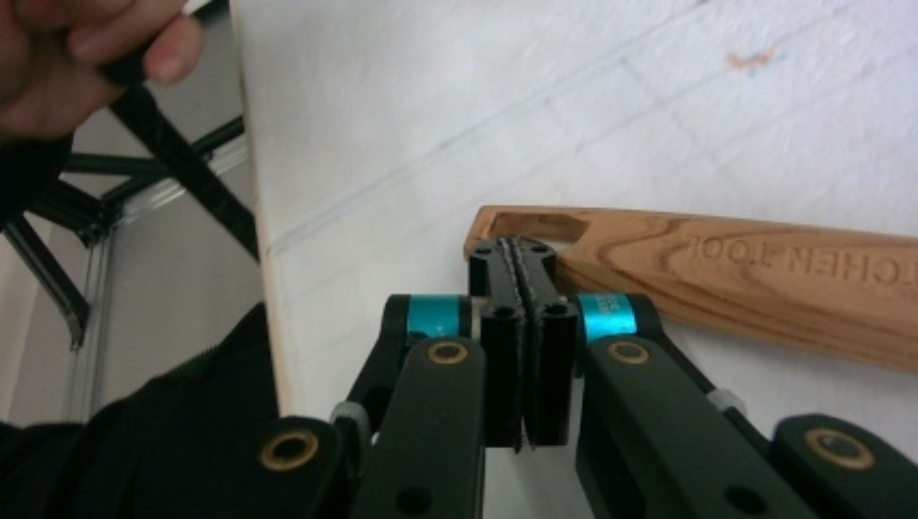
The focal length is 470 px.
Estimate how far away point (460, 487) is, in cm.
4.6
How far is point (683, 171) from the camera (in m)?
0.11
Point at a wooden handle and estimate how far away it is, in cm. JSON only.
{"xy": [795, 286], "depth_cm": 8.4}
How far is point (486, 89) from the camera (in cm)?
14.7
